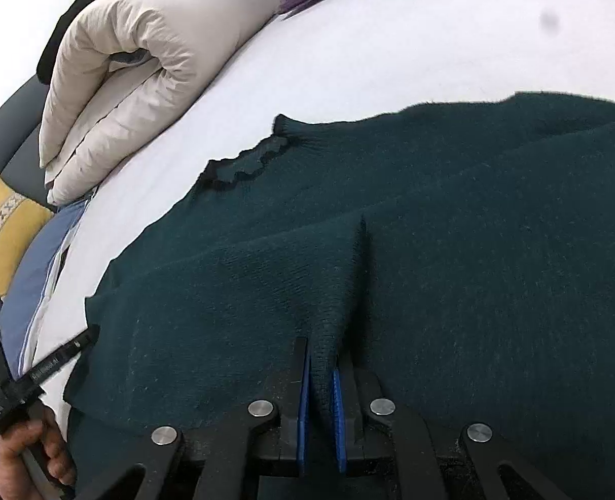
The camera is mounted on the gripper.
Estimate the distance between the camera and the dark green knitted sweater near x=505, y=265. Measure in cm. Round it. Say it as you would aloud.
Ten centimetres
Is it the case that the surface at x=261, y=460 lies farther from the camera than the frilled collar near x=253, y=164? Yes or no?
No
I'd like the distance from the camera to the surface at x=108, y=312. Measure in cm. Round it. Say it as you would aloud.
Twenty-eight centimetres
